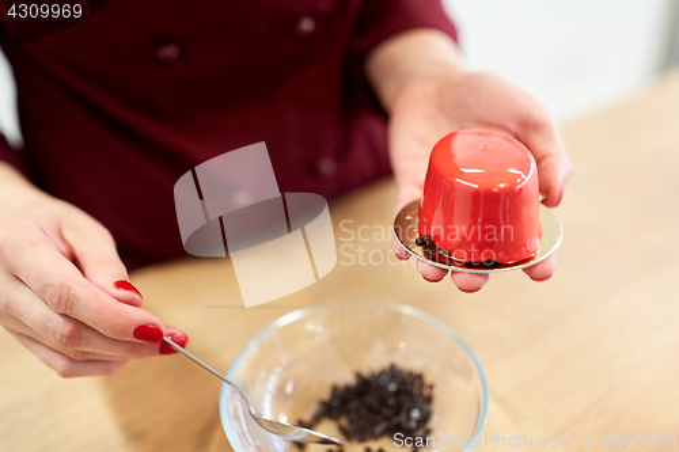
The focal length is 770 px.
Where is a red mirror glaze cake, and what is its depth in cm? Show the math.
Location: (481, 198)
Edge pixels: (465, 130), (497, 262)
Size in the image = sqrt((497 - 465)^2 + (262 - 130)^2) = 136 px
Real size ≈ 6.8 cm
Distance from the camera = focal length * real size / size in the image = 770 * 6.8 / 136 = 38.5 cm
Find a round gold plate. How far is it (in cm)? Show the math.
Location: (447, 264)
Edge pixels: (397, 238), (557, 246)
Size in the image = sqrt((557 - 397)^2 + (246 - 238)^2) = 160 px
Real size ≈ 8.7 cm
Distance from the camera = focal length * real size / size in the image = 770 * 8.7 / 160 = 41.9 cm
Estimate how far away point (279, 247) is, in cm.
47.9
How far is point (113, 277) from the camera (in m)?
0.38
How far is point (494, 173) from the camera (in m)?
0.38
